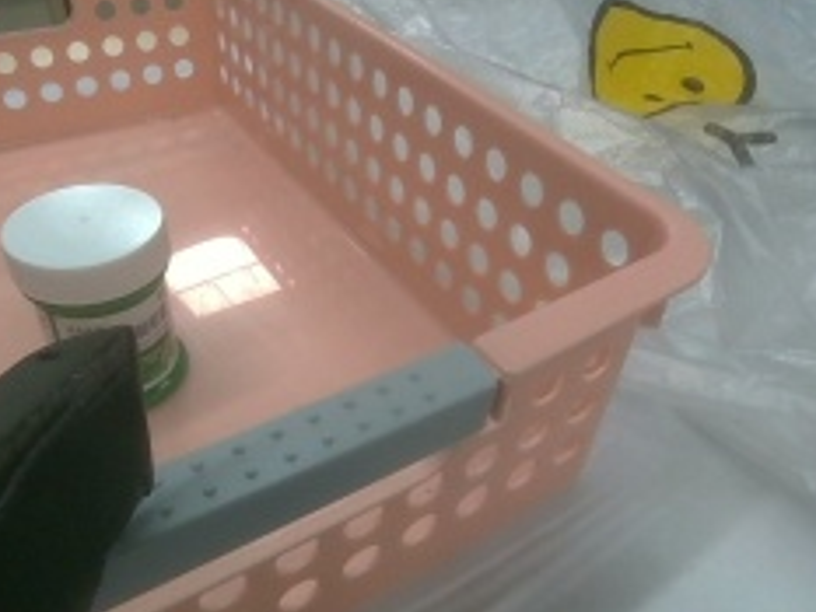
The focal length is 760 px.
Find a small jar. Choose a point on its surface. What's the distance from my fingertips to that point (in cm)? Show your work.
Where the fingertips would meet: at (478, 358), depth ≈ 11.4 cm
Small jar: at (85, 243), depth ≈ 19.1 cm
Forward = object depth - fingertip depth = 19.1 - 11.4 = 7.7 cm
Right of the fingertips ≈ -9.2 cm
Down from the fingertips ≈ -2.4 cm
Distance = √(forward² + right² + down²) = √(7.7² + (-9.2)² + (-2.4)²) = 12.2 cm
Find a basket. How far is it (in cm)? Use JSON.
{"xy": [400, 229], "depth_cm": 25.8}
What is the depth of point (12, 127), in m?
0.329
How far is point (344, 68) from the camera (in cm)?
26.1
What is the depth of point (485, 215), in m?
0.217
